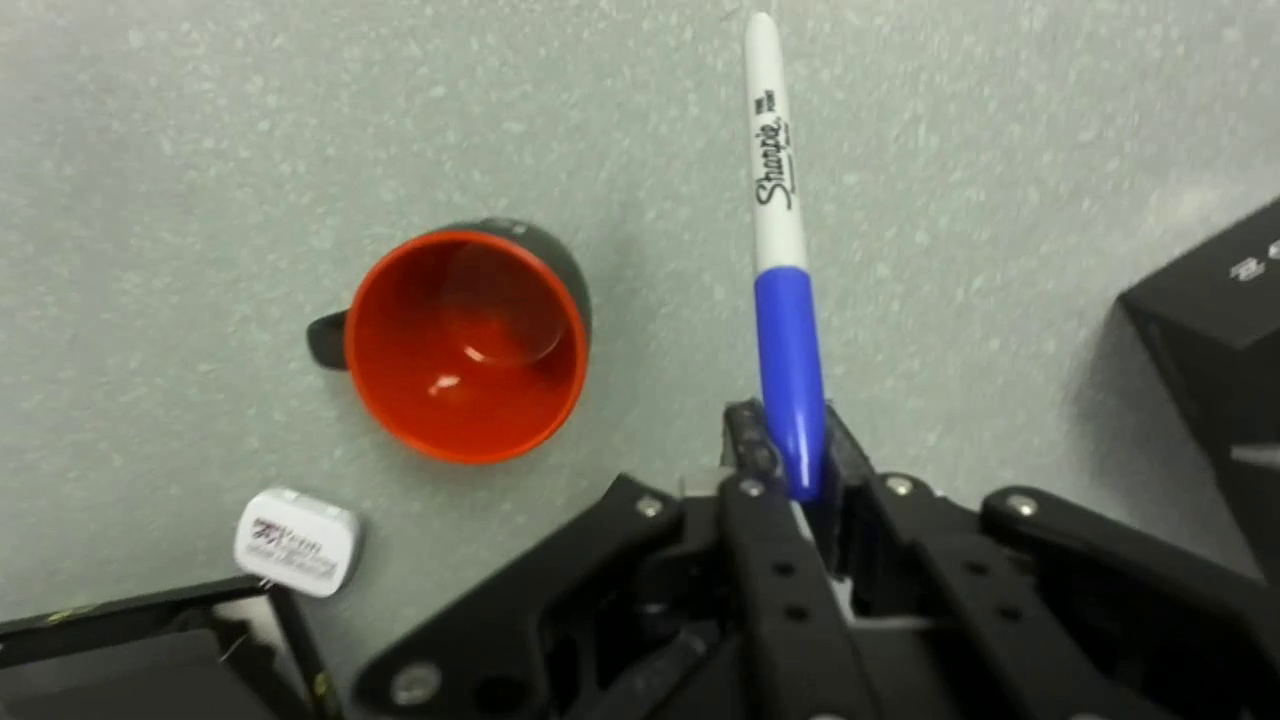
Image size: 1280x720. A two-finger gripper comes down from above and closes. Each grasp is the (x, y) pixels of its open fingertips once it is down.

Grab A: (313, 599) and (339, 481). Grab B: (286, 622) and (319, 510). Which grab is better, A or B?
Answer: A

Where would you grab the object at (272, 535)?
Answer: [[230, 507], [379, 563]]

